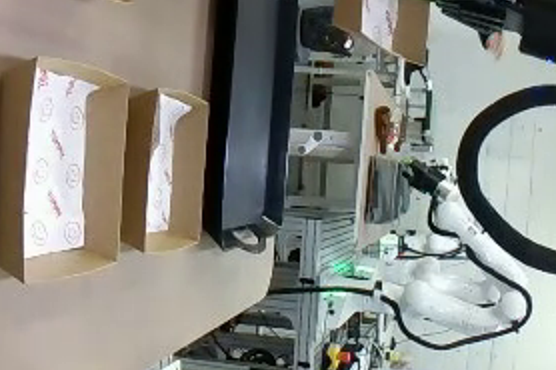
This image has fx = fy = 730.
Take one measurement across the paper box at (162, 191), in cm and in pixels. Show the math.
Real size ≈ 15.4 cm
Edges: (159, 250), (170, 90)
Size in the image = sqrt((170 - 159)^2 + (250 - 90)^2) = 160 px
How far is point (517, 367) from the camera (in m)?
4.507
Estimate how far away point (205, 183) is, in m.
0.818
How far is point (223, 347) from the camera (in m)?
2.760
